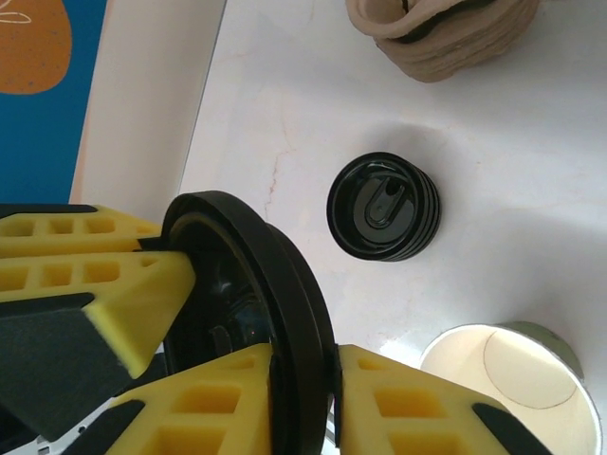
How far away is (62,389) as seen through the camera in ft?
0.354

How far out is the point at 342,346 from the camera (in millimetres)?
87

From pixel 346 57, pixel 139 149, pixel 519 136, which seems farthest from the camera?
pixel 139 149

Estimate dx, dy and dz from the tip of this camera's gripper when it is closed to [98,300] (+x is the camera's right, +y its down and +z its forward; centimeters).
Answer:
(-5.7, -1.3, 0.8)

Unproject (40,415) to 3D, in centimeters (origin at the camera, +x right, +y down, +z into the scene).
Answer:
(-7.7, 5.6, 10.9)

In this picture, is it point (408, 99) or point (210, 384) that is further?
point (408, 99)

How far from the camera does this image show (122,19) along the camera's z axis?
53.0 cm

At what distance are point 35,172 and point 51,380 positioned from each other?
51.6 centimetres

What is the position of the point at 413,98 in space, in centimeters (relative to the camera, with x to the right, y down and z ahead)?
(10.6, -12.2, 34.9)

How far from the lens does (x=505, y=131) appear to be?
0.975ft

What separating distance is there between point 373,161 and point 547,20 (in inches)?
6.62

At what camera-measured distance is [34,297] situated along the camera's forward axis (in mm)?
98

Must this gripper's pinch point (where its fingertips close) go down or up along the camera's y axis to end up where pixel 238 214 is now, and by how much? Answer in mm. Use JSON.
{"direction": "up", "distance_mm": 37}

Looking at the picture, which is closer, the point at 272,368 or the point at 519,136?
the point at 272,368

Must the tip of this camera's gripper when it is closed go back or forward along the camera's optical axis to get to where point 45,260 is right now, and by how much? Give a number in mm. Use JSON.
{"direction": "forward", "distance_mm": 18}

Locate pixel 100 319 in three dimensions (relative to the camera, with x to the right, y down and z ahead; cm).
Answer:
(-5.5, 2.5, 10.2)

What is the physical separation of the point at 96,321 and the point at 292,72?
1.354ft

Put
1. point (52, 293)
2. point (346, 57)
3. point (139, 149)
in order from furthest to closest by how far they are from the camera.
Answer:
point (139, 149) > point (346, 57) > point (52, 293)

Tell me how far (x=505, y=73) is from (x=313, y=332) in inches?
12.22

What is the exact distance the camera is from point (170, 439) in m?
0.058

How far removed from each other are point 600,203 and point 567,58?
0.110m

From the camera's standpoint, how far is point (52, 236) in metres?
0.122

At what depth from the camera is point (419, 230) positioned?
288 millimetres

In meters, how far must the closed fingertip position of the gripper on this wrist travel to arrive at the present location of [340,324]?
0.302

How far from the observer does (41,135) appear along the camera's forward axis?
0.500 meters

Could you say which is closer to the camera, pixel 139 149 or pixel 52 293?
pixel 52 293

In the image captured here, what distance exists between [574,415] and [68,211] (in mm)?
332
